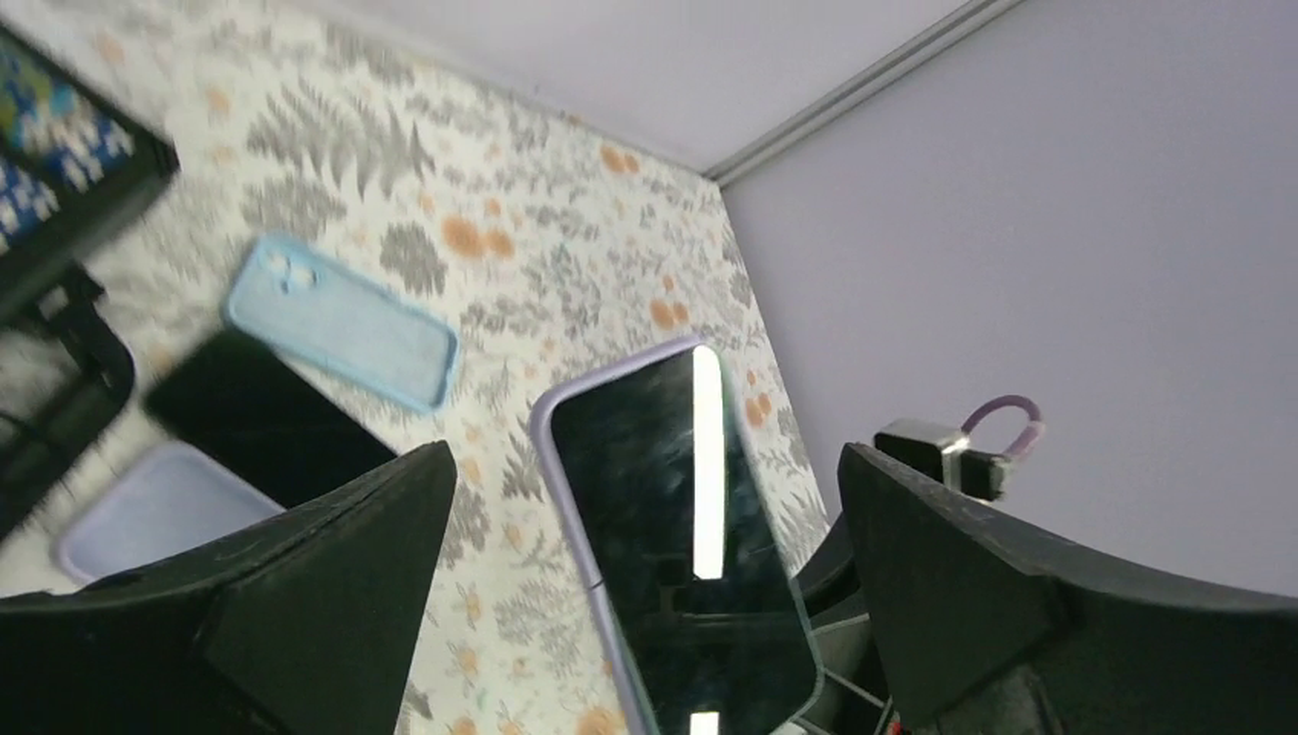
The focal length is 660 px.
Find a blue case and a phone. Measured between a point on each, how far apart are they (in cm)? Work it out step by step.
Blue case: pixel (303, 305), depth ≈ 42.8 cm
Phone: pixel (691, 590), depth ≈ 23.0 cm
Gap in the image plane ≈ 27.0 cm
Depth gap = 42.8 - 23.0 = 19.8 cm
Straight-line distance = sqrt(gap in the image plane^2 + depth gap^2) = sqrt(27.0^2 + 19.8^2) = 33.5 cm
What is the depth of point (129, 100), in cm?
39.4
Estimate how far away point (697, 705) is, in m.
0.230
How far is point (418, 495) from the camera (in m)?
0.127
